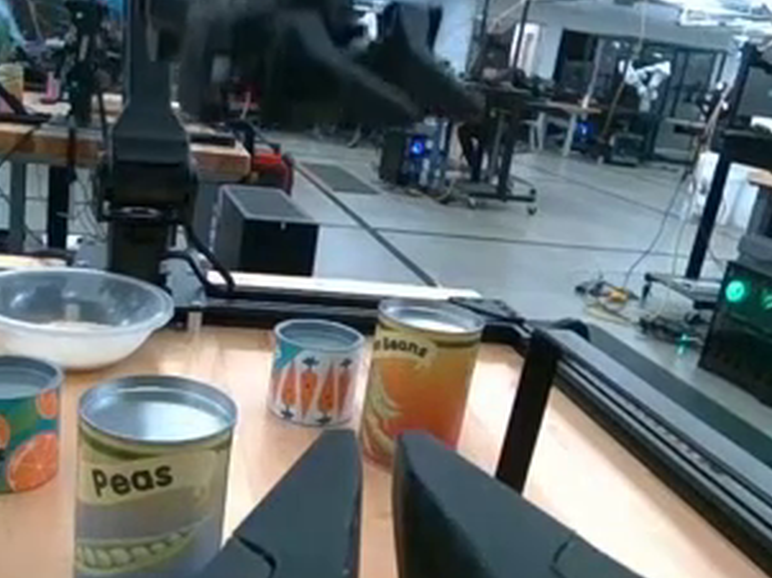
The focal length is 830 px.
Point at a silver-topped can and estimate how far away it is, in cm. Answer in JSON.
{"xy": [310, 387], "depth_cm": 57.2}
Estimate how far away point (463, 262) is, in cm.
413.5
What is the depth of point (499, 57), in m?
5.220
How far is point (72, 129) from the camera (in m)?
1.860
